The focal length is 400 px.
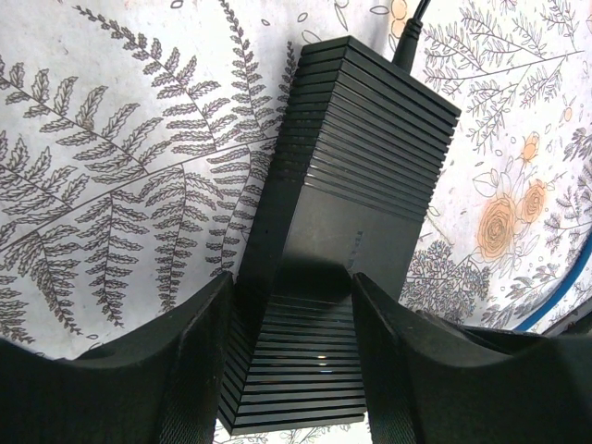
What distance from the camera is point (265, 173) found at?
5.97 inches

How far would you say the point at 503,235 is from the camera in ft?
0.826

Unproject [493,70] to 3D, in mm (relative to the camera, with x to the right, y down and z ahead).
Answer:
(107, -82, 213)

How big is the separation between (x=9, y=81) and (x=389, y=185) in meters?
0.122

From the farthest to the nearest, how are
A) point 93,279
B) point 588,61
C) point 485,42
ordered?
1. point 588,61
2. point 485,42
3. point 93,279

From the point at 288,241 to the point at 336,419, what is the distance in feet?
0.255

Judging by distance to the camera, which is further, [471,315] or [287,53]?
[471,315]

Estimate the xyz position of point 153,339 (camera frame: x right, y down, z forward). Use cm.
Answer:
(-3.0, 2.5, 8.3)

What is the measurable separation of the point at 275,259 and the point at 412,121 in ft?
0.237

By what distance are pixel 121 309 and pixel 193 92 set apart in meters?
0.076

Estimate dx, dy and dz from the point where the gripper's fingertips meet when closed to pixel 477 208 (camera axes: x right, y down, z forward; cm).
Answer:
(10.7, -2.8, 8.1)

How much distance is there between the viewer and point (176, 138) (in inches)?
5.18

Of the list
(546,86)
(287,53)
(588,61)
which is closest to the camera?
(287,53)

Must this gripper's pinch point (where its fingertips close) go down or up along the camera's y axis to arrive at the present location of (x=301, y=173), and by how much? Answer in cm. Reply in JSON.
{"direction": "up", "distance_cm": 3.6}

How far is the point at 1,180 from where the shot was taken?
109 millimetres

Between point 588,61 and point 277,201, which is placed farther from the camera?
point 588,61

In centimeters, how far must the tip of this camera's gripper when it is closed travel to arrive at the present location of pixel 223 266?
2.7

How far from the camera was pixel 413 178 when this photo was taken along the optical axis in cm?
15.5

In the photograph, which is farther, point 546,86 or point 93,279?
point 546,86

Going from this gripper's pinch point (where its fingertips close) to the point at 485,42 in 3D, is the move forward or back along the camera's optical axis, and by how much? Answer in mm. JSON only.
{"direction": "forward", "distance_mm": 56}

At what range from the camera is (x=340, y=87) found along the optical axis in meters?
0.130

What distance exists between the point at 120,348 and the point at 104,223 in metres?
0.060

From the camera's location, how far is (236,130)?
0.142 meters

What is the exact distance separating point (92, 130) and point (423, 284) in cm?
17.4

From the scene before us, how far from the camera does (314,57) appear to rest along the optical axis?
14.0 cm

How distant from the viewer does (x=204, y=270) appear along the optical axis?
14.7cm

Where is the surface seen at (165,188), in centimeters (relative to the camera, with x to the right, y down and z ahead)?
(-4.4, -1.1, 13.3)
